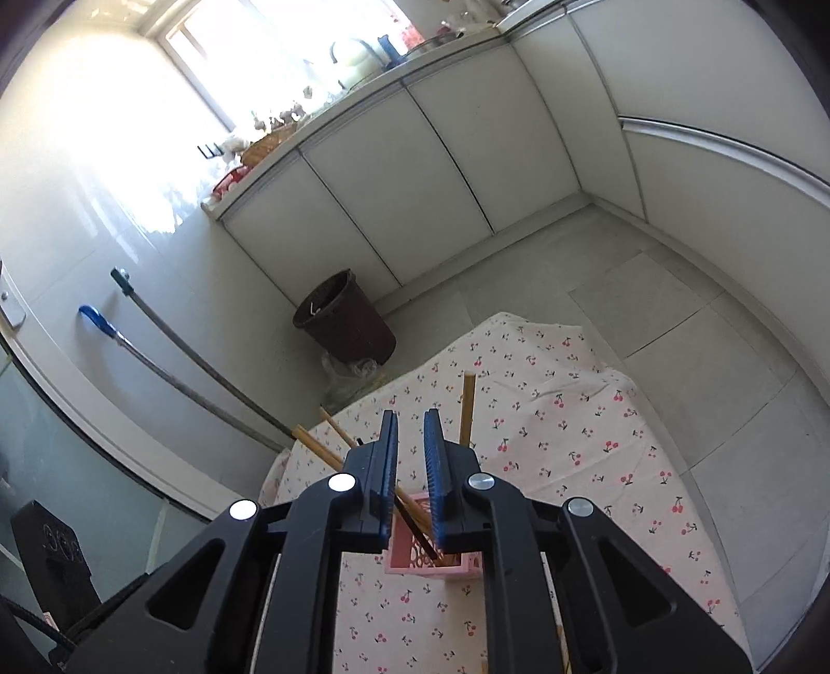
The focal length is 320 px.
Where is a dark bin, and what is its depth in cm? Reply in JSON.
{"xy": [341, 319], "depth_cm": 95.3}
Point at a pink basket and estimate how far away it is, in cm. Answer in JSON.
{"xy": [404, 558], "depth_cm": 23.7}
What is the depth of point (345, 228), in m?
1.050
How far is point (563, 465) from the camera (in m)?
0.301
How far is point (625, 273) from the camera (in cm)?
74.4
